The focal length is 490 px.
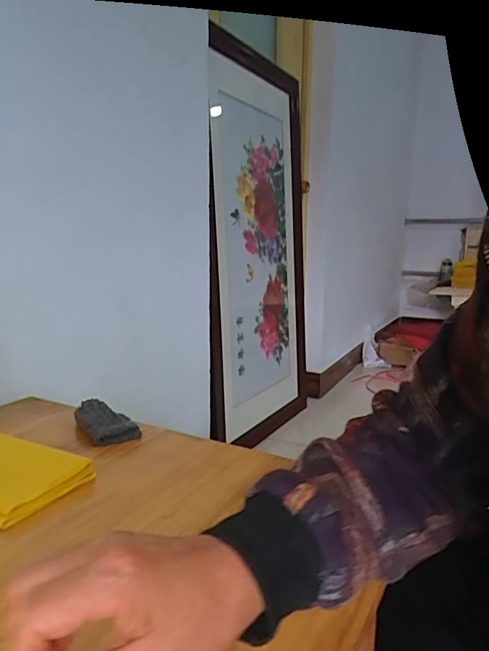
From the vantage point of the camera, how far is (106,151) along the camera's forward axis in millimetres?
783

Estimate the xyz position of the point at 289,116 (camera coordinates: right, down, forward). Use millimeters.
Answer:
(180, -832, 1953)

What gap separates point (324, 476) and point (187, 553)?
9.9cm

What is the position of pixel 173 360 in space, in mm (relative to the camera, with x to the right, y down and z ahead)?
(-202, 101, 1406)

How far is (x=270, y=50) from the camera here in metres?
1.832

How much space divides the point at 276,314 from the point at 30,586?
5.490ft

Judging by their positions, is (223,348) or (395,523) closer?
(395,523)

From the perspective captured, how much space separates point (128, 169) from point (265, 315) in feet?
3.246

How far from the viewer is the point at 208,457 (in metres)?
0.624

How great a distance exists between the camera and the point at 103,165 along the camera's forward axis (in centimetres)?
81.6

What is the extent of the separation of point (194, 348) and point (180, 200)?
45.3 centimetres

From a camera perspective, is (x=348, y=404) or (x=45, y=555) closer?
(x=45, y=555)

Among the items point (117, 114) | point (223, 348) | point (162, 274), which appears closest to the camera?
point (117, 114)

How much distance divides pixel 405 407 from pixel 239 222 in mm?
1372

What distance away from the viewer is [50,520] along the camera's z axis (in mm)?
490

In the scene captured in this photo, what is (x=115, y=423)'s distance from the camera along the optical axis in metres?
0.685

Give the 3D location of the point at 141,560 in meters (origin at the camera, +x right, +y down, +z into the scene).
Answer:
(-0.048, 0.111, 0.231)

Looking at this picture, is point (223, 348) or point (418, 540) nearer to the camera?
point (418, 540)

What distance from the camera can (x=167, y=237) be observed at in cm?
121.6

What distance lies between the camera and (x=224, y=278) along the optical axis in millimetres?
1581

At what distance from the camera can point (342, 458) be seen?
328 mm

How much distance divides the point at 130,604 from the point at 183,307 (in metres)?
1.174

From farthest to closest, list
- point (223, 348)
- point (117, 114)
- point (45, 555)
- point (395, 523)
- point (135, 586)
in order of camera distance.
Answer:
point (223, 348) > point (117, 114) > point (45, 555) > point (395, 523) > point (135, 586)
